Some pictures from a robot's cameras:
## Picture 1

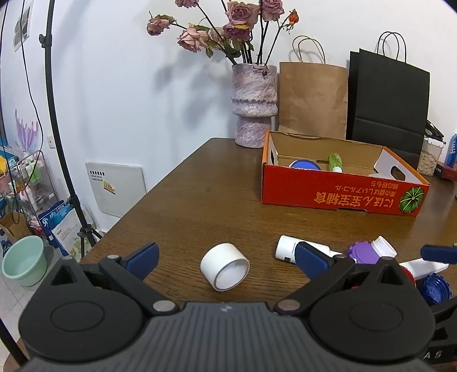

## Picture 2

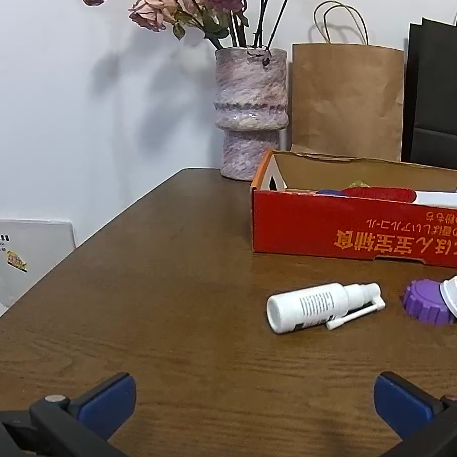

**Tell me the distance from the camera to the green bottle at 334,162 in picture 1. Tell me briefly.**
Somewhere near 0.447 meters.

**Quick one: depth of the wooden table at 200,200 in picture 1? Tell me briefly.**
About 0.359 meters from the camera.

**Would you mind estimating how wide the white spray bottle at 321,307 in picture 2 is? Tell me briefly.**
Around 0.029 meters across.

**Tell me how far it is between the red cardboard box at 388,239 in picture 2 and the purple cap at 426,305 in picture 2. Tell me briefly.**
That's roughly 0.104 meters.

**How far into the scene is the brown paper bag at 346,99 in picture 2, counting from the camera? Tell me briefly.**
Depth: 0.588 meters.

